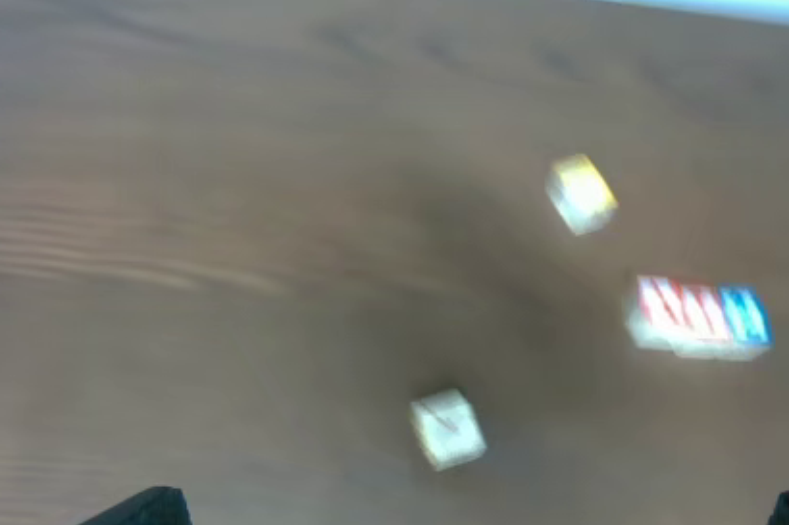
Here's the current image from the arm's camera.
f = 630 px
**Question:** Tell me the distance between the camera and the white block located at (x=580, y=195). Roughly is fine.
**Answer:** 18 inches

